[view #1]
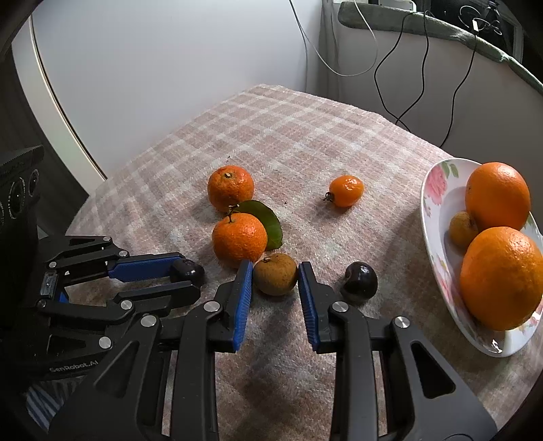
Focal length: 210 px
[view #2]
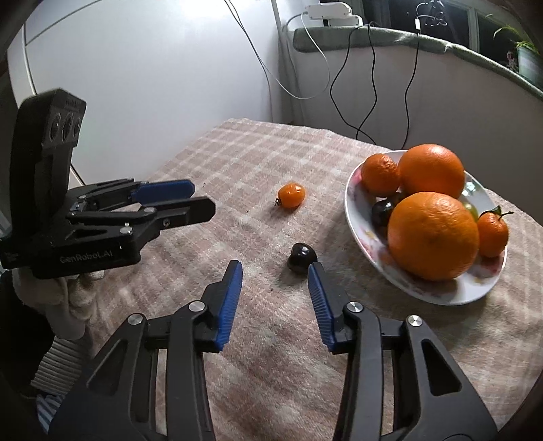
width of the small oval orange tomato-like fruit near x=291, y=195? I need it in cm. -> About 2.7 cm.
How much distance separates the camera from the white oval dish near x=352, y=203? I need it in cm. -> About 16.7 cm.
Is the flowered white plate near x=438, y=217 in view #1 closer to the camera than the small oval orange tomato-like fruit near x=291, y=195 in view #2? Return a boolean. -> True
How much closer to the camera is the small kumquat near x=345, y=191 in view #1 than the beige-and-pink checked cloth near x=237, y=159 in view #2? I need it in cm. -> 15.6 cm.
